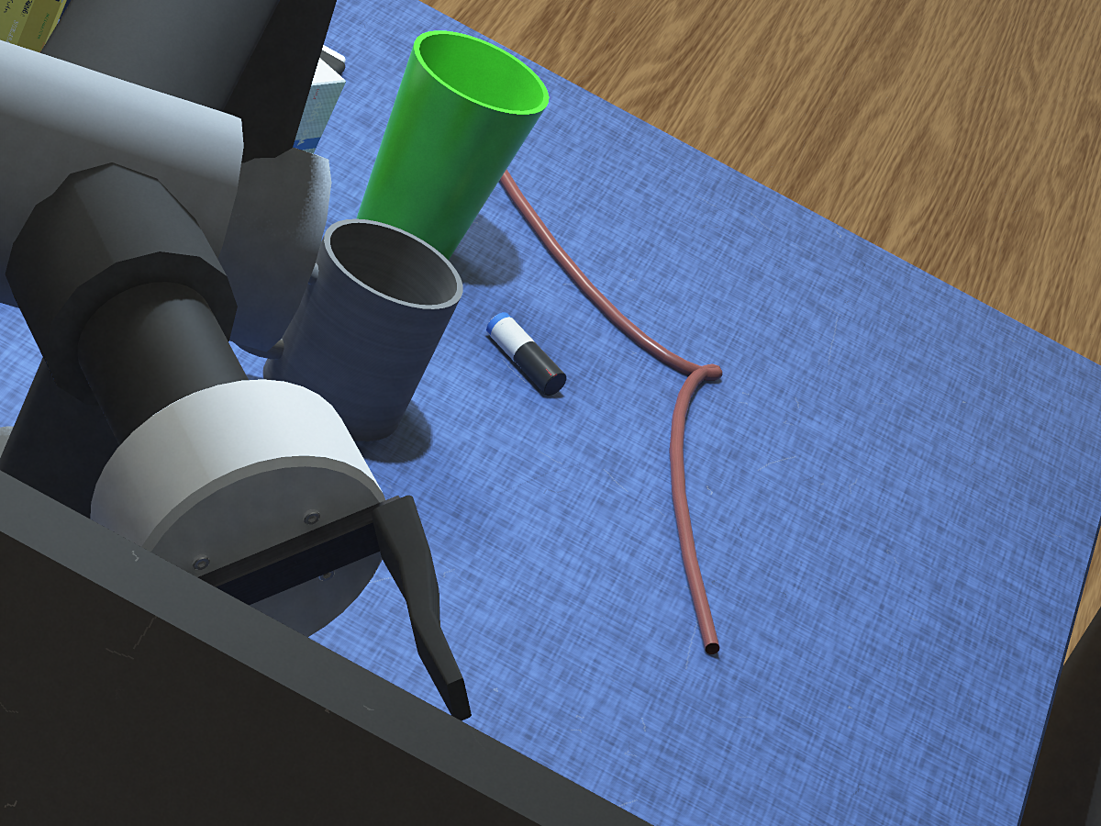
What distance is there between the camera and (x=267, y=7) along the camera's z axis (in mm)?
1205

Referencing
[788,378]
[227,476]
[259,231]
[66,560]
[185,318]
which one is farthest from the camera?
[788,378]

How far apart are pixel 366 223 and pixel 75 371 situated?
1.867 feet

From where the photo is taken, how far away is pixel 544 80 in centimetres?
203.9

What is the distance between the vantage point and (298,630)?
1031mm

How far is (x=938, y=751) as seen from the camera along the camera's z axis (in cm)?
162.1

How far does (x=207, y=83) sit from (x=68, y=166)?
0.09 m

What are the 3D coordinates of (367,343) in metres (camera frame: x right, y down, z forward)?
(-0.083, -0.032, 1.598)

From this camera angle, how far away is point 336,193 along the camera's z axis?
5.967 ft

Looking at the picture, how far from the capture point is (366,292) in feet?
5.20

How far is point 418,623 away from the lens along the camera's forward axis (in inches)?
38.35

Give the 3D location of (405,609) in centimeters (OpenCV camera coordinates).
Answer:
(-6.4, 8.6, 153.2)

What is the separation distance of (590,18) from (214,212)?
2.66 metres

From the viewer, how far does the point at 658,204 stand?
1.97 m

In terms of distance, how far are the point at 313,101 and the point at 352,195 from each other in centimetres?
8.4

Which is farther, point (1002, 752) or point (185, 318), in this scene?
point (1002, 752)

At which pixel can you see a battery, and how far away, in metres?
[526,353], 1.740 metres

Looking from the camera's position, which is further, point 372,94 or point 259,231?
point 372,94
